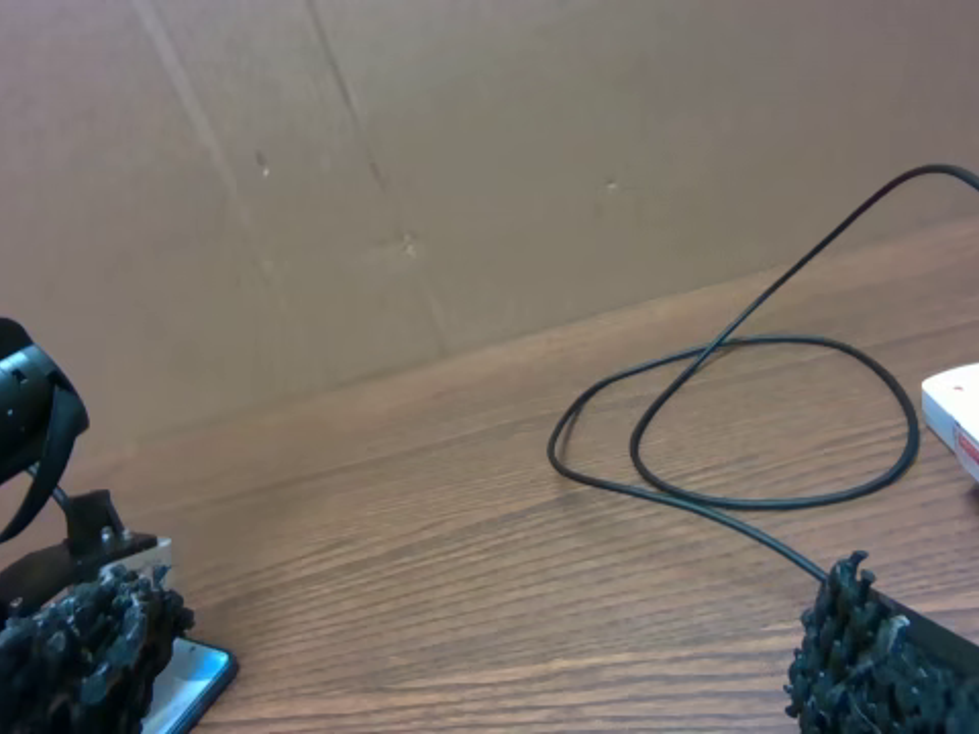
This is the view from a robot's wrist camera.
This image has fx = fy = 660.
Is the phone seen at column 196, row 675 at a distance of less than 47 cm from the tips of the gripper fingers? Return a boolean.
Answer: true
